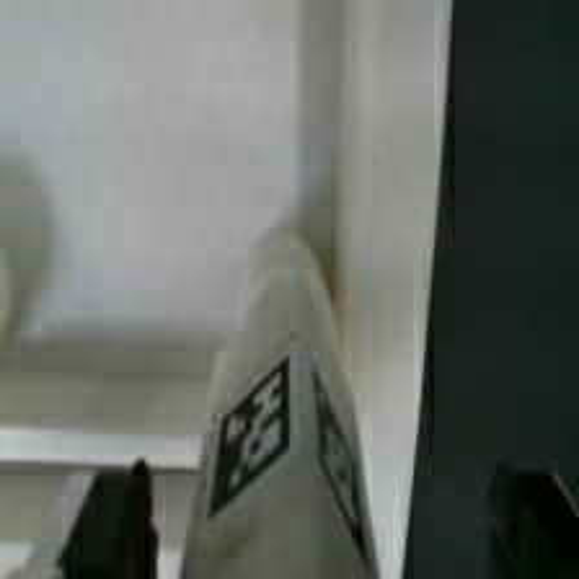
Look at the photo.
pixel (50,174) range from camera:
14.3 centimetres
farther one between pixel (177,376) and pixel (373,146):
Pixel (177,376)
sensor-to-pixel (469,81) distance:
15.1 centimetres
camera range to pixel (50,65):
13.8 centimetres
